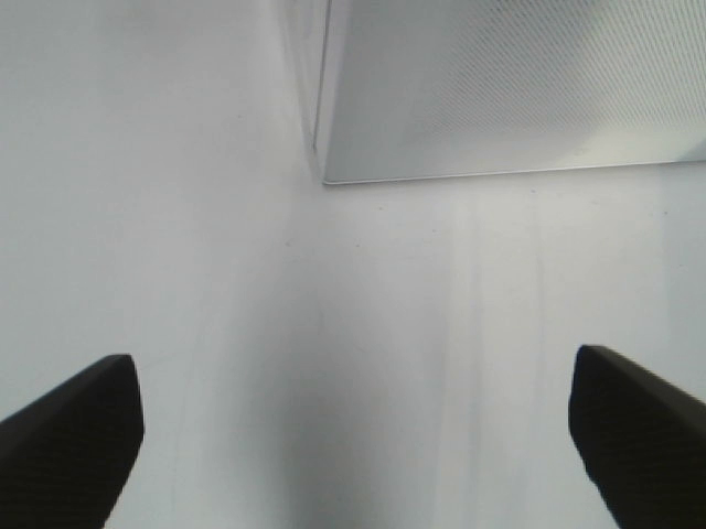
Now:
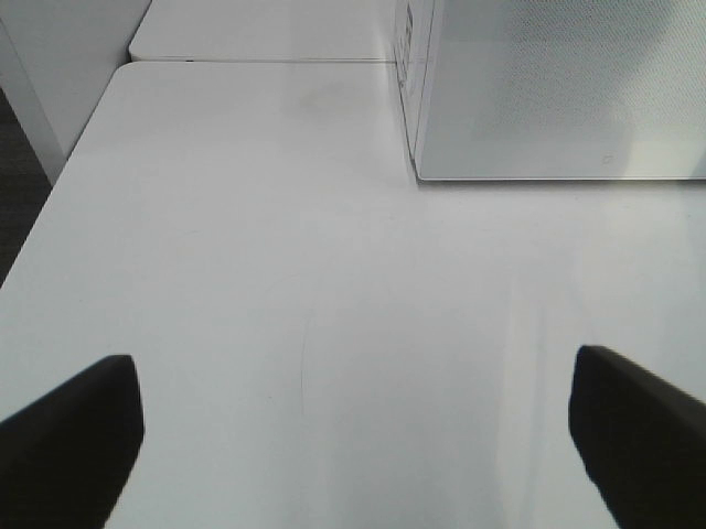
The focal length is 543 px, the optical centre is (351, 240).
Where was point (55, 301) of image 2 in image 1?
out of view
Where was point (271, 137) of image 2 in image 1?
[91, 97]
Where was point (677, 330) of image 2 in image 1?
hidden
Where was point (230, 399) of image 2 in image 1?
out of view
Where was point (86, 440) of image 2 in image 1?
on the gripper
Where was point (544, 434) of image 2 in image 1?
out of view
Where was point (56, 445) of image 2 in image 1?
on the gripper
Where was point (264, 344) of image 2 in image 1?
hidden
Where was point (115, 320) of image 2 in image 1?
out of view
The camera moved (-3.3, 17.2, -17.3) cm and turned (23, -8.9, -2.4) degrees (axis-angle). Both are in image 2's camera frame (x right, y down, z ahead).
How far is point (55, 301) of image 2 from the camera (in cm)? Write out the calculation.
In image 1: out of view, so can't triangulate
Depth by eye ~ 44.2 cm
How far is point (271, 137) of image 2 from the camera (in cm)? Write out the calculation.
In image 1: (91, 97)
Lens distortion: small
Without the rotation = (91, 97) rotated by (-23, 8.9, 2.4) degrees = (195, 313)
Shift in y = 313 - 137 = 176 px
Pixels from centre = 313 - 240 = 73 px
Depth = (focal length * move down - pixels from centre * move ahead) / shift = (543 * 17.2 - 73 * (-17.3)) / 176 = (9339.6 - (-1262.9)) / 176 = 10602.5 / 176 = 60.2 cm
